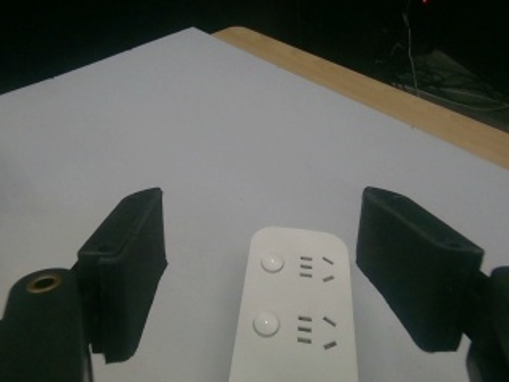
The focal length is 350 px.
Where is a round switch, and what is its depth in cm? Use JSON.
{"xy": [266, 322], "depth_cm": 19.8}
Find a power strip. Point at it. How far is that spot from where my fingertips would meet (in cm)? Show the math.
Where the fingertips would meet: pixel (252, 211), depth ≈ 11.2 cm
Power strip: pixel (295, 338), depth ≈ 19.2 cm
Ahead = object depth − fingertip depth = 19.2 − 11.2 = 8.0 cm
Right of the fingertips ≈ 3.0 cm
Down from the fingertips ≈ 7.5 cm
Distance = √(ahead² + right² + down²) = √(8.0² + 3.0² + 7.5²) = 11.4 cm
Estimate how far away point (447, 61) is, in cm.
183.4
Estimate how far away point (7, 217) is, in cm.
29.8
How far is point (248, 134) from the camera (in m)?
0.374
